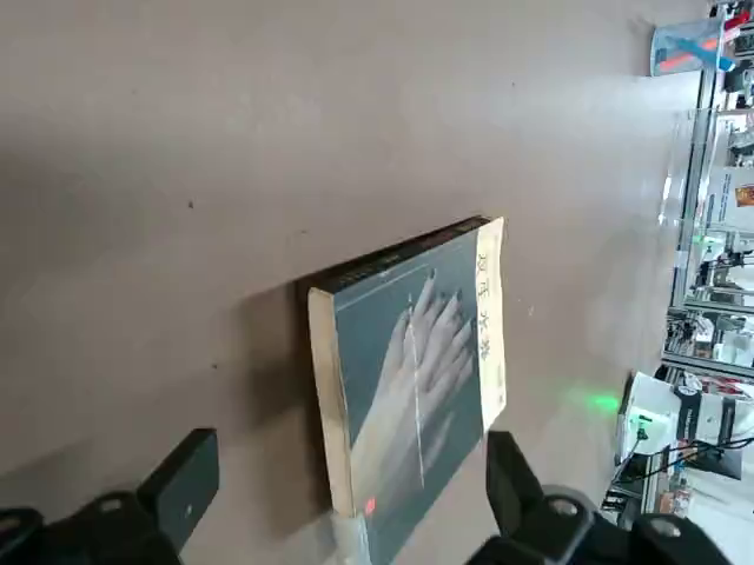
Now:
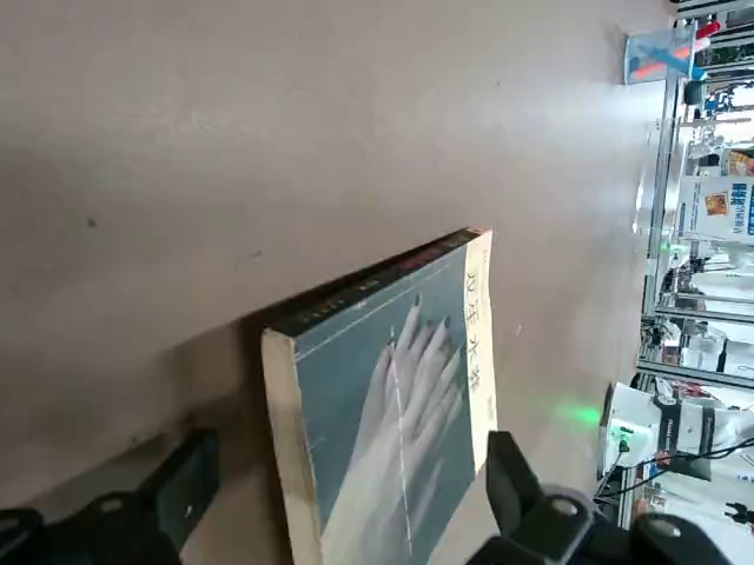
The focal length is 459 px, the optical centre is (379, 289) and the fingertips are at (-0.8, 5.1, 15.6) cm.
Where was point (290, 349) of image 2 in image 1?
[330, 302]
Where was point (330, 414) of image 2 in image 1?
[358, 358]
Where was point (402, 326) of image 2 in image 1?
[419, 294]
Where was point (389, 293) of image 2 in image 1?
[408, 266]
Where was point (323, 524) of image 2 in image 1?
[352, 440]
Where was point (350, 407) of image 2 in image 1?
[374, 355]
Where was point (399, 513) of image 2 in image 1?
[414, 451]
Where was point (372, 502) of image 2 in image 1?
[391, 436]
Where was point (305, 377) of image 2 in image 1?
[341, 325]
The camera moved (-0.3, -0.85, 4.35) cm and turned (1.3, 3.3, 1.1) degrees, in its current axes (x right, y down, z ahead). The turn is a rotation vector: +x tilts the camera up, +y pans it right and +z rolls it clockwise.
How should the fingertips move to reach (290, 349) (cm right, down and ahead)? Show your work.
In image 1: (330, 302)
Lens distortion: small
Corrected for the turn = (330, 302) rotated by (-1.3, -3.3, -1.1) degrees = (303, 314)
Shift in y = 314 - 349 = -35 px
Pixels from centre = 314 - 289 = 25 px
Depth = (focal length * move down - pixels from centre * move ahead) / shift = (459 * (-0.85) - 25 * 4.35) / (-35) = (-390.15 - 108.75) / (-35) = -498.9 / (-35) = 14.3 cm
Right of the camera = (x - centre x) * depth / focal length = (290 - 379) * 14.3 / 459 = -2.8 cm
Down from the camera = (y - centre y) * depth / focal length = (349 - 289) * 14.3 / 459 = 1.9 cm
From the fingertips = (right, down, depth) - fingertips = (-2.8, 1.9, 14.3) - (-0.8, 5.1, 15.6) = (-2.0, -3.2, -1.3) cm
Between the fingers? no
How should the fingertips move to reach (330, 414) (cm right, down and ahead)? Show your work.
In image 1: (358, 358)
Lens distortion: small
Corrected for the turn = (358, 358) rotated by (-1.3, -3.3, -1.1) degrees = (333, 370)
Shift in y = 370 - 414 = -44 px
Pixels from centre = 370 - 289 = 81 px
Depth = (focal length * move down - pixels from centre * move ahead) / shift = (459 * (-0.85) - 81 * 4.35) / (-44) = (-390.15 - 352.35) / (-44) = -742.5 / (-44) = 16.9 cm
Right of the camera = (x - centre x) * depth / focal length = (330 - 379) * 16.9 / 459 = -1.8 cm
Down from the camera = (y - centre y) * depth / focal length = (414 - 289) * 16.9 / 459 = 4.6 cm
From the fingertips = (right, down, depth) - fingertips = (-1.8, 4.6, 16.9) - (-0.8, 5.1, 15.6) = (-1.0, -0.5, 1.3) cm
Between the fingers? maybe
